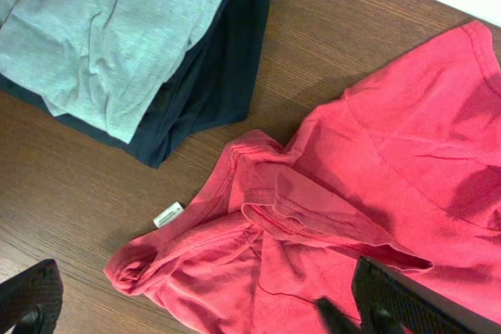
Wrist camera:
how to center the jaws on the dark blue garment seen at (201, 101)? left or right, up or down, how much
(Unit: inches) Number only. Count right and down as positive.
-0.3, -0.1
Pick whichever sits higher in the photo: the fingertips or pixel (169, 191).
pixel (169, 191)
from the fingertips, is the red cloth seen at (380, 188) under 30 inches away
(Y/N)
Y
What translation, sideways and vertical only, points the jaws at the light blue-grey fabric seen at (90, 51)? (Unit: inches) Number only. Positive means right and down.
-3.7, -2.0
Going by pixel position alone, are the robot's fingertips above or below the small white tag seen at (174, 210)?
below
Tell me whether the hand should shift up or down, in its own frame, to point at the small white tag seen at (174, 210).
down
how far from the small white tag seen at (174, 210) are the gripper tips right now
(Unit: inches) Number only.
8.7
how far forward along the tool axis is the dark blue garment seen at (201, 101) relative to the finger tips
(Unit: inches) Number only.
8.4
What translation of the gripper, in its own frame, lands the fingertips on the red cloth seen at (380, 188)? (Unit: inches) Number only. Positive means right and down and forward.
6.7, 3.1, 7.5
